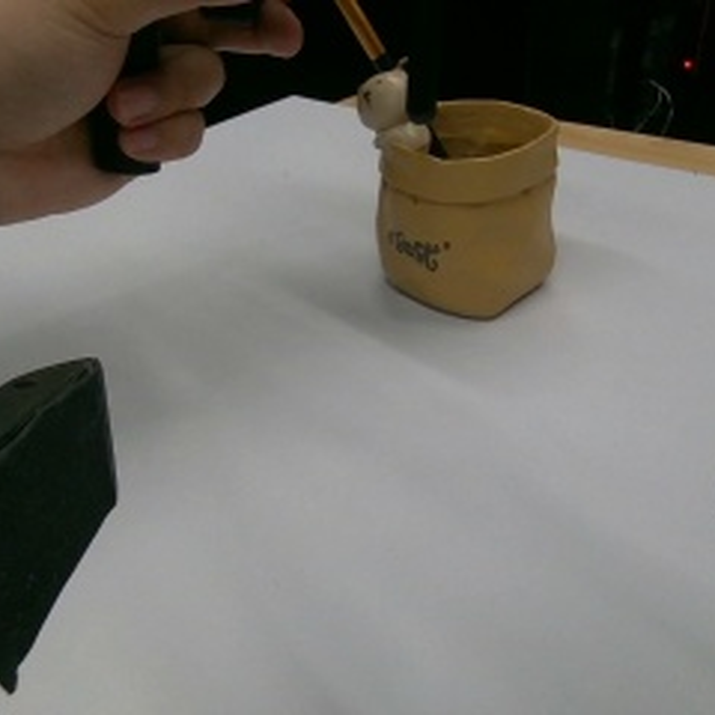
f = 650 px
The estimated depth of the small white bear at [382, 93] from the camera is 26.7 cm.
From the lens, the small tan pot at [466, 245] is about 27.4 cm away.
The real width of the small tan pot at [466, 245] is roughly 7.5 cm.
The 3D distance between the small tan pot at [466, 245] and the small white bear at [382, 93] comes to 7.2 cm.
